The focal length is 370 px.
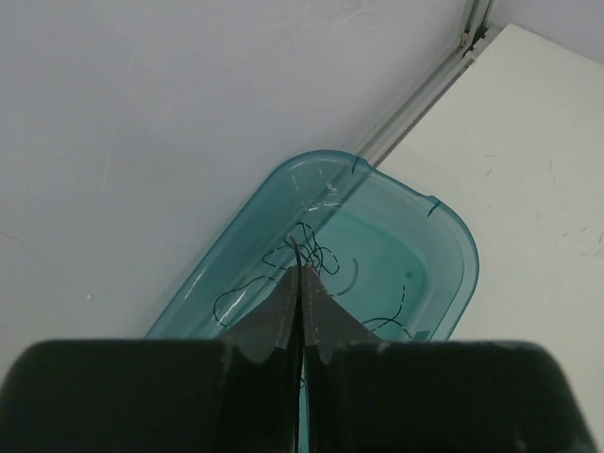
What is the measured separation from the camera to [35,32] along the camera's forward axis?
19.2cm

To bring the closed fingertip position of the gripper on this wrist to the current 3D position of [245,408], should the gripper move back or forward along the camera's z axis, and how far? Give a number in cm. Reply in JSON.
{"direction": "back", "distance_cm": 10.6}

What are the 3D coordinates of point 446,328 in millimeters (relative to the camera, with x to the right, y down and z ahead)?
(150, 88, 350)

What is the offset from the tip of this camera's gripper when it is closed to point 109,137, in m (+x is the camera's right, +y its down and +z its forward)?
(-0.127, -0.088, 0.111)

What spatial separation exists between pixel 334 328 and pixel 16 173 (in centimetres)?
24.0

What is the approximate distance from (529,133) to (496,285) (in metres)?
0.223

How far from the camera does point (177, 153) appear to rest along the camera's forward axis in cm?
31.8

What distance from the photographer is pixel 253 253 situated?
0.475m

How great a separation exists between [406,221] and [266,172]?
0.589 ft

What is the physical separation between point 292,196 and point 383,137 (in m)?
0.194

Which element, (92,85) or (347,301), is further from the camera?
(347,301)

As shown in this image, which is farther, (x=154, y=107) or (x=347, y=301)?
(x=347, y=301)

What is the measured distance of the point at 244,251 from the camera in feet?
1.522

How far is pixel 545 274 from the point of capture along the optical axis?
1.397 feet

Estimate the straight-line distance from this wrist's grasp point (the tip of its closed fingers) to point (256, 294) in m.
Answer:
0.338

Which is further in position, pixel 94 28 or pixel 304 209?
pixel 304 209

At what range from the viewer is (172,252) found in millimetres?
401

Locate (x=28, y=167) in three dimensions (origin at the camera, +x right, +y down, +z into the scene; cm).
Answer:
(-16.5, -4.4, 23.3)

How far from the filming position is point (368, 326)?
0.441 metres

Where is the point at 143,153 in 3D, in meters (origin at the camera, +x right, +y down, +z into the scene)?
(-0.117, -0.067, 0.291)

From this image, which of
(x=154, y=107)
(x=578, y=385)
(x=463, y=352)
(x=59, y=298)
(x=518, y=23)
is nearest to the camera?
(x=463, y=352)

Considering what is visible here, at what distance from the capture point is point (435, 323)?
36.7 cm

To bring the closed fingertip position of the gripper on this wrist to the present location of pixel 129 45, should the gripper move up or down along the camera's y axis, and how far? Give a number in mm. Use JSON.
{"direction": "up", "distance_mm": 138}

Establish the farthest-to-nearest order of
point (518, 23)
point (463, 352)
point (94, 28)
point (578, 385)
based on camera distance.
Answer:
point (518, 23) > point (578, 385) > point (94, 28) > point (463, 352)

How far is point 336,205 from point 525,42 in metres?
0.390

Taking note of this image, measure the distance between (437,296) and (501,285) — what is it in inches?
3.49

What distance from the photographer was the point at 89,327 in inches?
14.90
